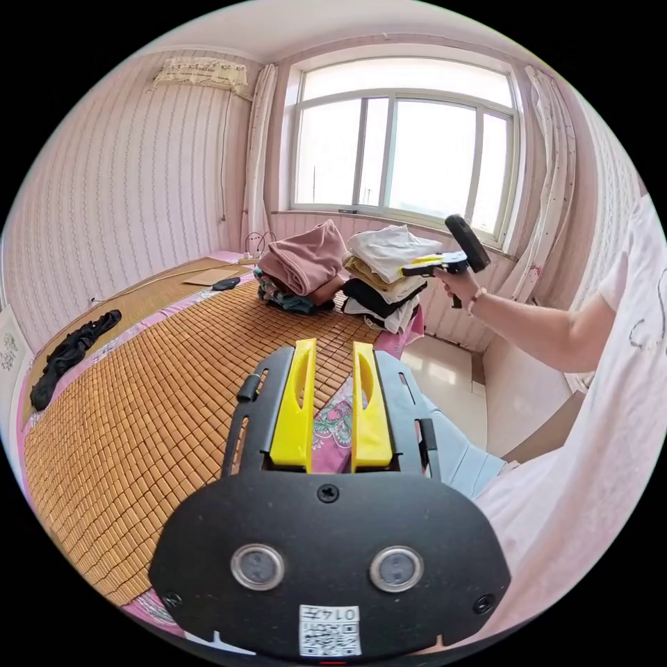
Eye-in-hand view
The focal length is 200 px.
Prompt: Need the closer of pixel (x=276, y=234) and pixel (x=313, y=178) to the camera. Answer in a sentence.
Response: It's pixel (x=313, y=178).

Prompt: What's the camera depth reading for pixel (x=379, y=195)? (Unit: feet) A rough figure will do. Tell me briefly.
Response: Maybe 5 feet.

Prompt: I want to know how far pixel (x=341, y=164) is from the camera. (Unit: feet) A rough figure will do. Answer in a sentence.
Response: It's about 5 feet away.

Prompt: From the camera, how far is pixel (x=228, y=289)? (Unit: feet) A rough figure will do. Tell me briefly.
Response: Estimated at 4 feet.

